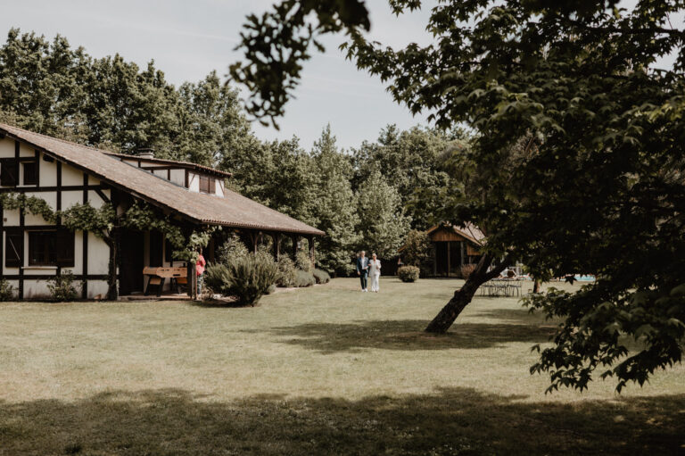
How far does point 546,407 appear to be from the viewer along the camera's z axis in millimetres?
6781

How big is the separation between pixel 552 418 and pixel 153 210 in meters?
16.7

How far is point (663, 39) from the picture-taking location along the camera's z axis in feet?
15.8

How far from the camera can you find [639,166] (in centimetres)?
451

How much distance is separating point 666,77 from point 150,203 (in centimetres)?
1821

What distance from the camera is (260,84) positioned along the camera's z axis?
8.36ft

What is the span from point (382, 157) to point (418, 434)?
58.6 metres

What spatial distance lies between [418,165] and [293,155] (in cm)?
2599

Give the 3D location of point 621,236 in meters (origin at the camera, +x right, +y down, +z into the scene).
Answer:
(2.39, 0.07, 4.54)

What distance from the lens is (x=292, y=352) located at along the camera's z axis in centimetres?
1032

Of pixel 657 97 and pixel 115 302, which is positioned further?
pixel 115 302

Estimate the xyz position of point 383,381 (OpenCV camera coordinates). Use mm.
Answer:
(618, 2337, 8062)

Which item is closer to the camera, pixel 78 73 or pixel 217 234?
pixel 217 234

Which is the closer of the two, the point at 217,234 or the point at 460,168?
the point at 460,168

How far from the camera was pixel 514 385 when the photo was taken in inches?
308

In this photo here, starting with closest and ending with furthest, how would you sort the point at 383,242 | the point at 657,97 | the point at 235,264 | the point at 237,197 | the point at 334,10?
the point at 334,10
the point at 657,97
the point at 235,264
the point at 237,197
the point at 383,242

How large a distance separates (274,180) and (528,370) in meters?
31.8

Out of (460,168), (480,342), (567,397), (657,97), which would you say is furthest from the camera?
(480,342)

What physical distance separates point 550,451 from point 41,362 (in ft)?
27.3

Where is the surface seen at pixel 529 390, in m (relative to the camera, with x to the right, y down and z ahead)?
(2.67, 2.32, 7.57)

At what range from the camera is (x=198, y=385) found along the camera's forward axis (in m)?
7.73

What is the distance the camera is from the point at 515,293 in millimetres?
26094

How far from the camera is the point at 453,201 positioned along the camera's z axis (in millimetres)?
5039
